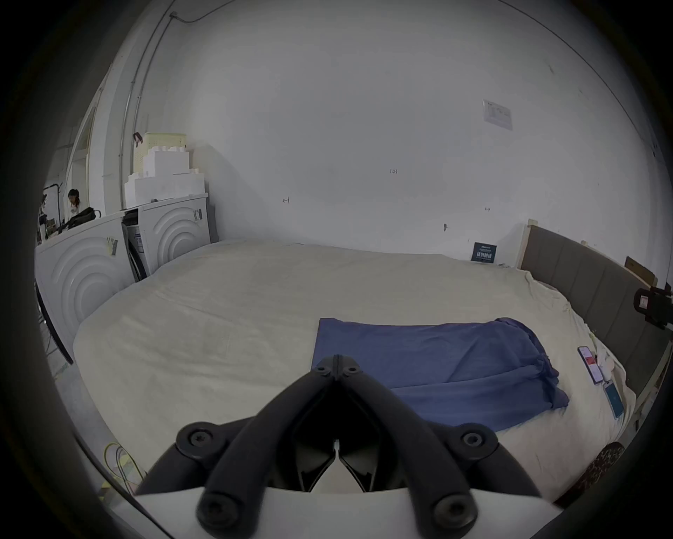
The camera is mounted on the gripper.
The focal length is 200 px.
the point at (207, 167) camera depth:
118.7 cm
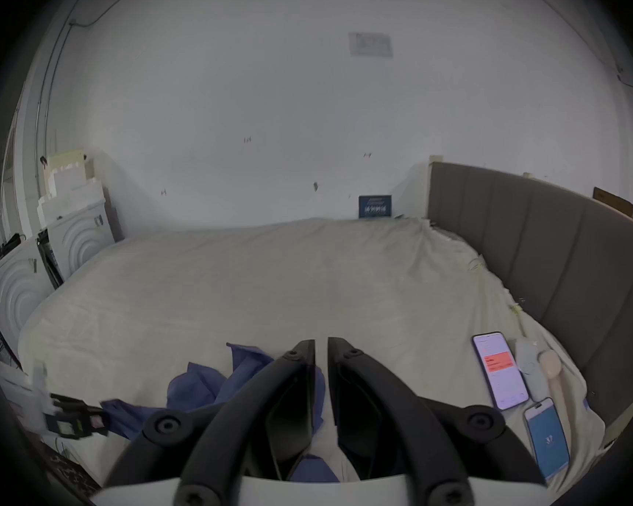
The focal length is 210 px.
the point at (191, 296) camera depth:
51.5 cm
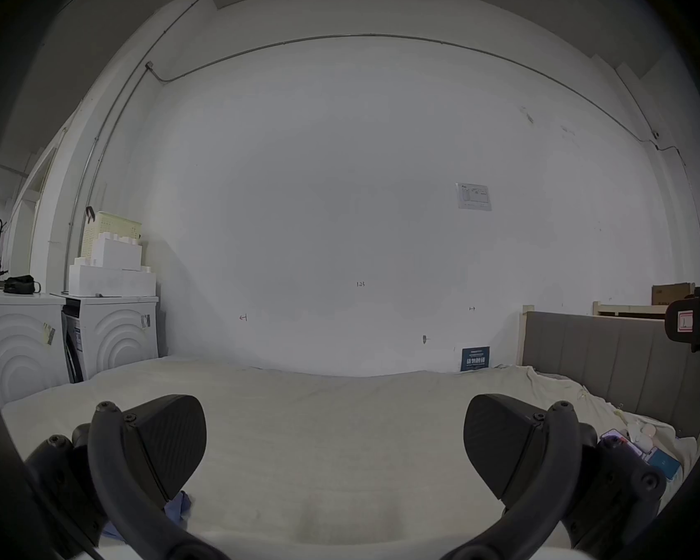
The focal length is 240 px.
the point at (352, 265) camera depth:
120.1 cm
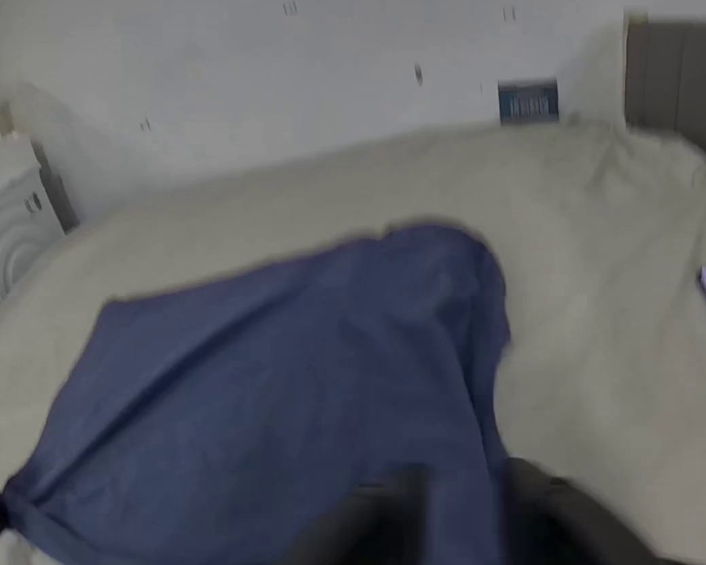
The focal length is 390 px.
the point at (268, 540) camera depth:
24.6 cm
